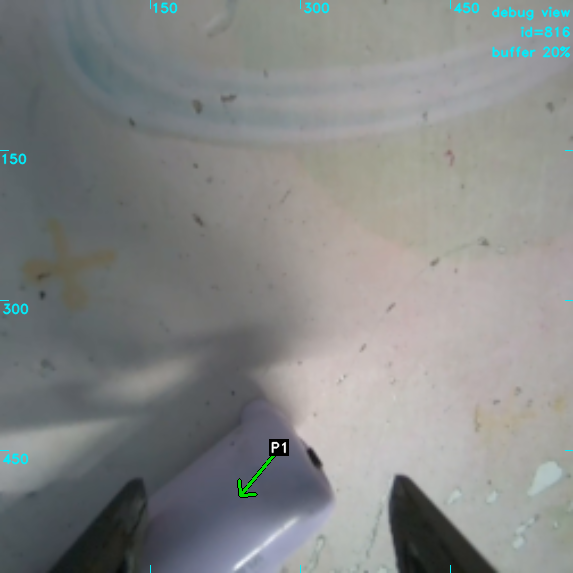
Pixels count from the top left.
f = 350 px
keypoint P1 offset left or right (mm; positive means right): -7
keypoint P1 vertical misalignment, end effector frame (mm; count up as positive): -2
